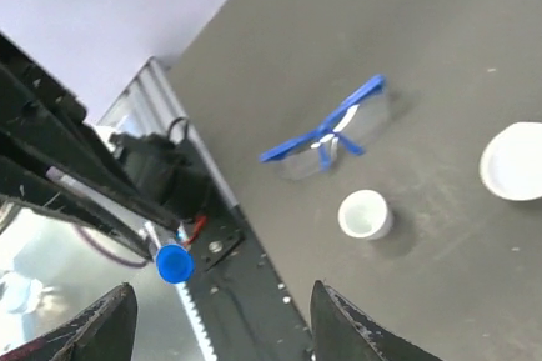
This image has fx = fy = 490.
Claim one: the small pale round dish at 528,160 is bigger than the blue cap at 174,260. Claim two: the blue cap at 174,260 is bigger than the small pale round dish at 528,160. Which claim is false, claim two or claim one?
Claim two.
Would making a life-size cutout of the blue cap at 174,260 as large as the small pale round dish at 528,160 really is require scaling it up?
Yes.
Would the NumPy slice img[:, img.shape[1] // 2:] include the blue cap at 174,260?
No.
